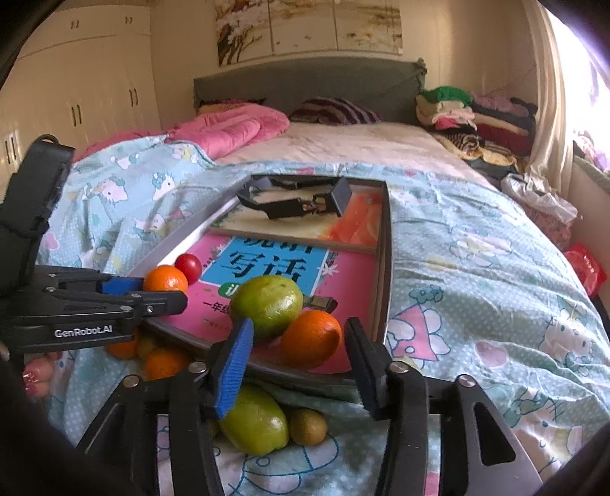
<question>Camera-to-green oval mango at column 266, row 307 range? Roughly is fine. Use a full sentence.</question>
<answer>Looking through the camera, the green oval mango at column 266, row 307 is about 6 inches away.</answer>
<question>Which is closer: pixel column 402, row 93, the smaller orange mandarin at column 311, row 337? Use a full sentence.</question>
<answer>In this photo, of pixel column 402, row 93 and the smaller orange mandarin at column 311, row 337, the one closer to the camera is the smaller orange mandarin at column 311, row 337.</answer>
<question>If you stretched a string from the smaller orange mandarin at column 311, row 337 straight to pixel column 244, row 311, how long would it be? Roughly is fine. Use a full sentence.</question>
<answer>The vector from the smaller orange mandarin at column 311, row 337 to pixel column 244, row 311 has a length of 2 inches.</answer>
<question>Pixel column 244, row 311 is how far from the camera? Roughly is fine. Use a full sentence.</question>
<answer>Seen from the camera, pixel column 244, row 311 lies at a depth of 6 inches.</answer>
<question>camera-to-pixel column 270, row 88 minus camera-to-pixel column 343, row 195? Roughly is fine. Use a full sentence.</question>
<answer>From the viewpoint, pixel column 270, row 88 is farther than pixel column 343, row 195 by approximately 54 inches.</answer>
